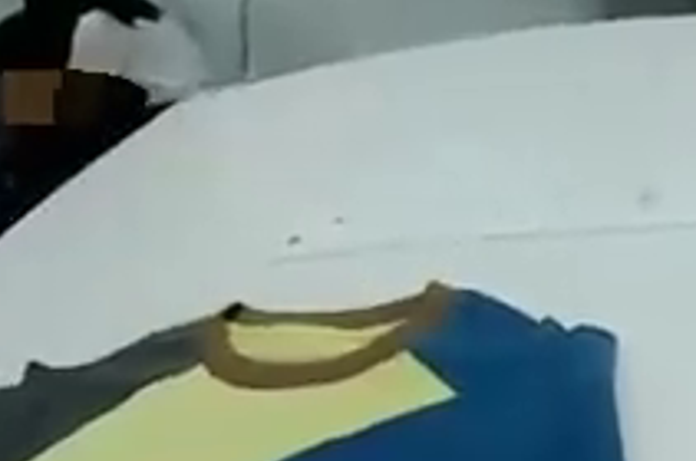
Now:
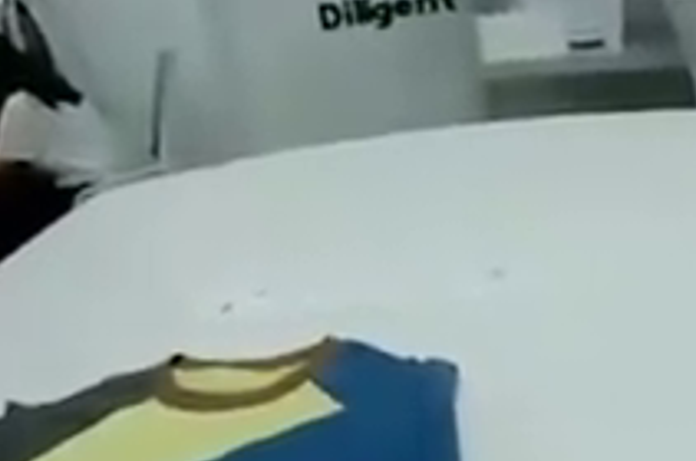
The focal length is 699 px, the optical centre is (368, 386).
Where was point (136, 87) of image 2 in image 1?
[221, 0]
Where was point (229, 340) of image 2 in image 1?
[304, 284]
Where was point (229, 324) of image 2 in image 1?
[306, 260]
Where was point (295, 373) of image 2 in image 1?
[388, 337]
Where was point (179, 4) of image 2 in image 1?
out of view
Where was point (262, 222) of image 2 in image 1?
[353, 132]
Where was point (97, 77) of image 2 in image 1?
out of view
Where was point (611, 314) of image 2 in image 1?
out of view
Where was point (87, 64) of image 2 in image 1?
out of view
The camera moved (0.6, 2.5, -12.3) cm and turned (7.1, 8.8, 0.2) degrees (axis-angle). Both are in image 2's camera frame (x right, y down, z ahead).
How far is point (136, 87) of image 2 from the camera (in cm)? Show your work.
Same point in image 1: (221, 0)
Lens distortion: too large to triangulate
Depth by eye ≈ 234.4 cm
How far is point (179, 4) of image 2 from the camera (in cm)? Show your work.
Same point in image 1: out of view, so can't triangulate
Depth by eye ≈ 218.9 cm
